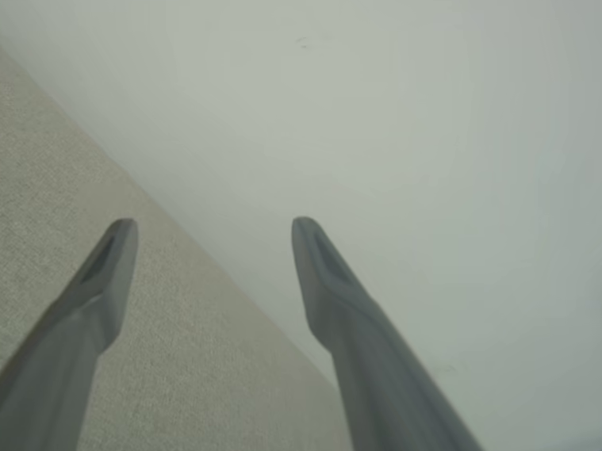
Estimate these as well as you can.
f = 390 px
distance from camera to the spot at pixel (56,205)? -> Looks like 11.0 inches.
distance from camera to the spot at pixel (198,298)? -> Looks like 15.5 inches.
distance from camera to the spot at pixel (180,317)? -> Looks like 13.6 inches.
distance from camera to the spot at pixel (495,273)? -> Looks like 32.5 inches.
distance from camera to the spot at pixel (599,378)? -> Looks like 40.9 inches.
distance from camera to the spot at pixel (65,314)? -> Looks like 2.6 inches.
